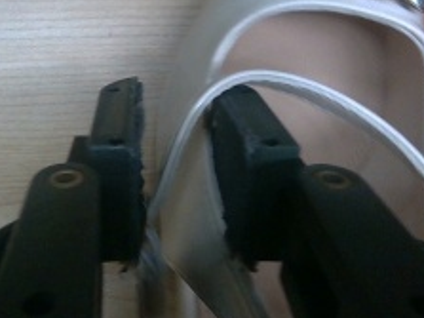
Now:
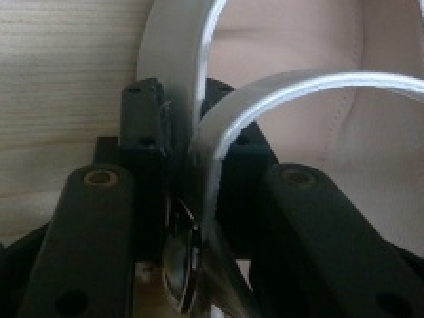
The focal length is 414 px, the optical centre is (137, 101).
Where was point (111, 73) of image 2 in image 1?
hidden
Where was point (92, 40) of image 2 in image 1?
hidden
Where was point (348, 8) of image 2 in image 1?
[367, 59]
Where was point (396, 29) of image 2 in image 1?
[415, 78]
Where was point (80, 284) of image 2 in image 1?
on the gripper
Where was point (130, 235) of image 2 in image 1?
on the gripper
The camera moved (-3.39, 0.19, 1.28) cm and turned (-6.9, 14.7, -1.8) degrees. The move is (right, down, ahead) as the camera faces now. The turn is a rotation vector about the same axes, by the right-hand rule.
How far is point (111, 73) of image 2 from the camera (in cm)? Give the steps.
In image 1: hidden, so can't triangulate
Depth by eye ≈ 13.1 cm
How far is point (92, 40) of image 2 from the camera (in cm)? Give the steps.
In image 1: hidden, so can't triangulate
Depth by eye ≈ 12.9 cm
